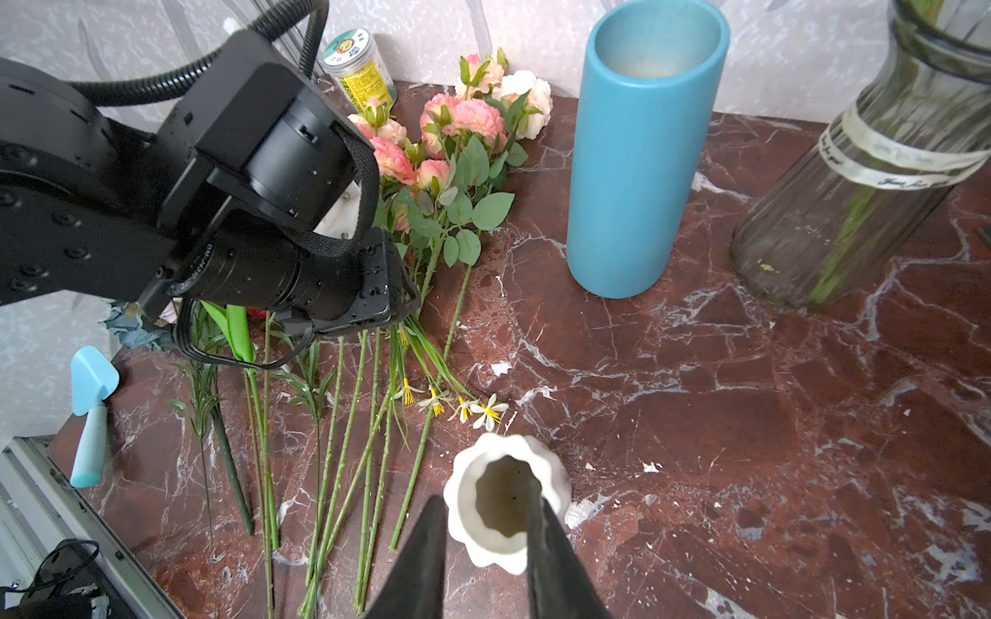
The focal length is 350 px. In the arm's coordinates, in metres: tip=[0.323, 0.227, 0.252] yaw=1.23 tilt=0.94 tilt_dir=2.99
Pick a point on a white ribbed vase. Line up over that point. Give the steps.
White ribbed vase: pixel (499, 555)
Where the gripper would land: (554, 500)
Offset right in the image: about -0.010 m
Offset up in the image: about -0.017 m
Image right, in the arm's axes = (cos(yaw), sin(yaw)) = (cos(1.23), sin(1.23)) = (0.334, 0.942)
Image up, in the arm's axes = (-sin(yaw), cos(yaw)) = (-0.942, 0.334)
Move = offset right * image right + offset up * image up = -0.010 * (0.334, 0.942) + (-0.017) * (-0.942, 0.334) = (0.013, -0.015) m
Target = tip + move = (0.323, 0.227) + (0.013, -0.015) = (0.336, 0.212) m
Distance to move = sqrt(0.013^2 + (-0.015)^2) = 0.01985 m
Already lined up (within 0.02 m)? 0.01985 < 0.02, so yes
